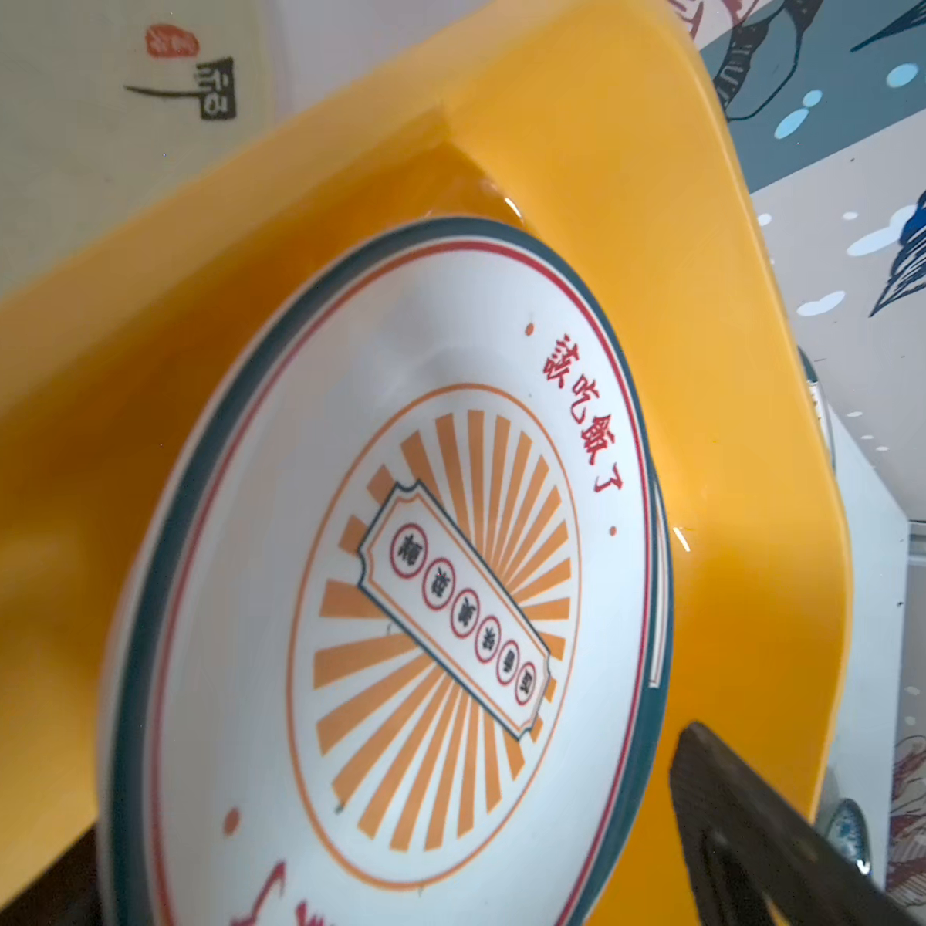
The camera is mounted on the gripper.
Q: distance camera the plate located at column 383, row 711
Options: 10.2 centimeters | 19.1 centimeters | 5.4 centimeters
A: 10.2 centimeters
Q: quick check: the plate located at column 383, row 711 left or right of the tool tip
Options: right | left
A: left
